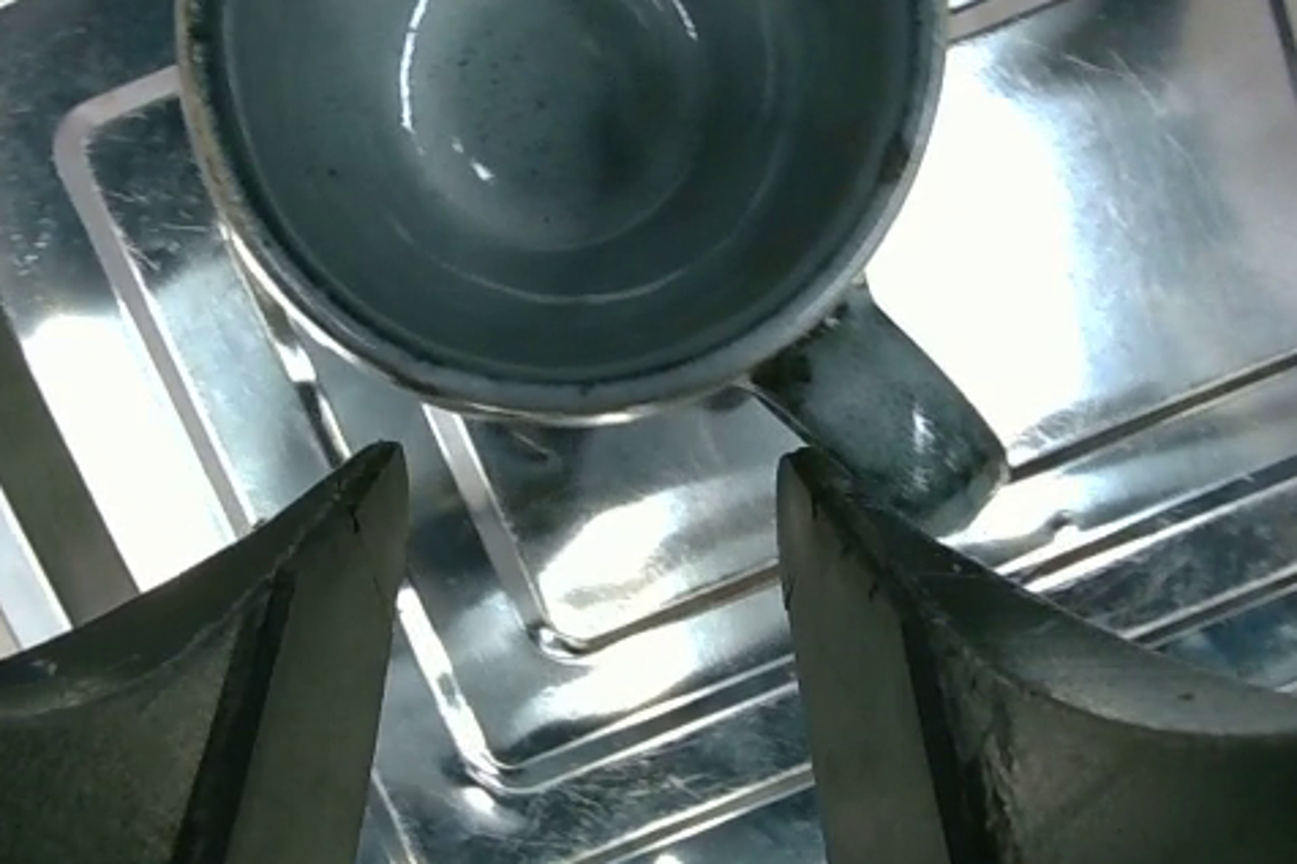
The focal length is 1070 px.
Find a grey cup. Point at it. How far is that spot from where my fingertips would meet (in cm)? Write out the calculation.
Where the fingertips would meet: pixel (592, 477), depth ≈ 14.9 cm
Grey cup: pixel (562, 25), depth ≈ 17.3 cm
Ahead = object depth − fingertip depth = 17.3 − 14.9 = 2.4 cm
Right of the fingertips ≈ -0.5 cm
Down from the fingertips ≈ -7.0 cm
Total distance = √(ahead² + right² + down²) = √(2.4² + (-0.5)² + (-7.0)²) = 7.4 cm
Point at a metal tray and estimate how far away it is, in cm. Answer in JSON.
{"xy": [1162, 249], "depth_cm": 20.4}
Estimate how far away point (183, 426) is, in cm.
19.9
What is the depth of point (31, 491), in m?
0.193
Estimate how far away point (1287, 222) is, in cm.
20.4
